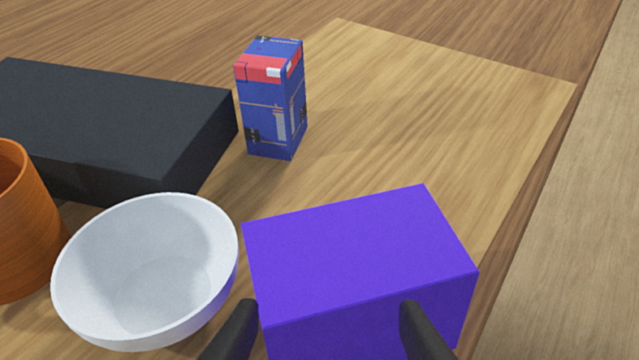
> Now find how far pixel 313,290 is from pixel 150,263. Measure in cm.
~14.4 cm
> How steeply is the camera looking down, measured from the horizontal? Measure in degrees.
~43 deg
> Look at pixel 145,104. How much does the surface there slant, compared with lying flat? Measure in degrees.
~0 deg
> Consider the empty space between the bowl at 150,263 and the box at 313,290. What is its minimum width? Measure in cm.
~0.6 cm
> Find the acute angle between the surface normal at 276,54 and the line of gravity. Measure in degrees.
~0 deg
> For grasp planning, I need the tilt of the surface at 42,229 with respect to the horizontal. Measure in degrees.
~89 deg
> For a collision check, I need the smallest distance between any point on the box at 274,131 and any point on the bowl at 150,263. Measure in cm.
~9.0 cm
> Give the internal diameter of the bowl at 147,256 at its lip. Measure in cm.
~9.6 cm
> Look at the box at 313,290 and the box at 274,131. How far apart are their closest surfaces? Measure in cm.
~12.0 cm
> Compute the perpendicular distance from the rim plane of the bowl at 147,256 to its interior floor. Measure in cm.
~3.7 cm
